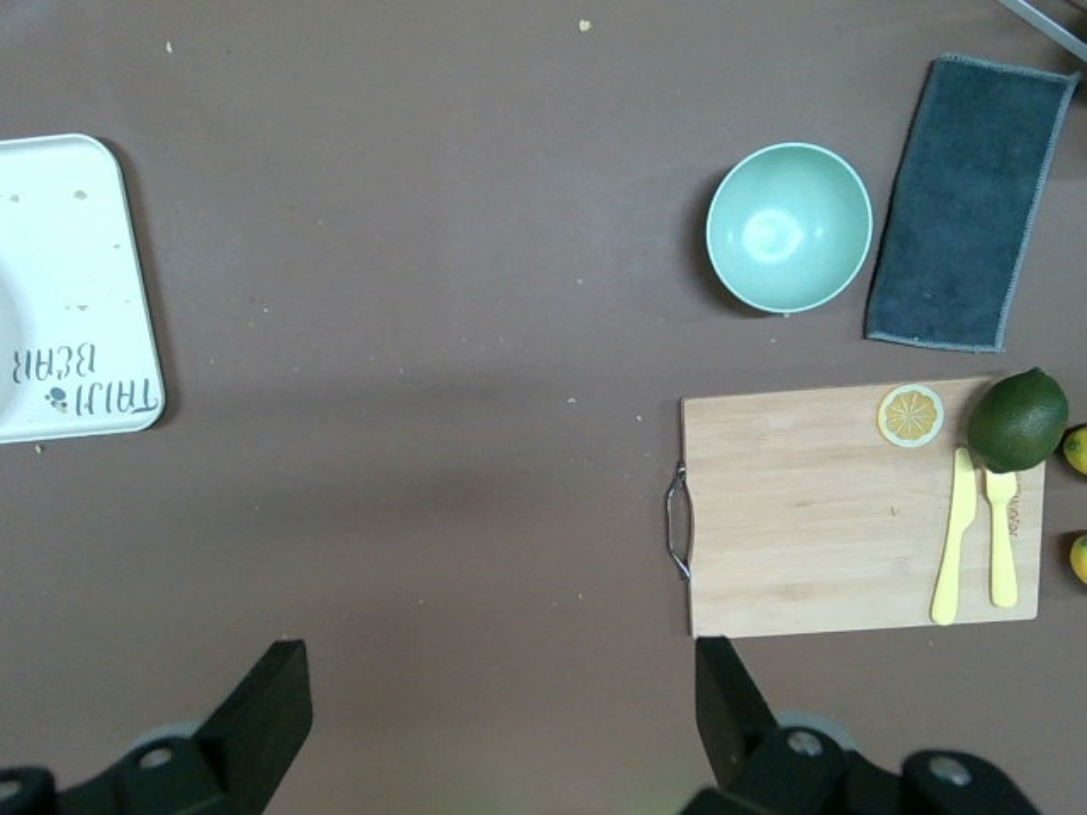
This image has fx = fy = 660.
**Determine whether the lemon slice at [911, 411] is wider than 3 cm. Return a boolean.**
True

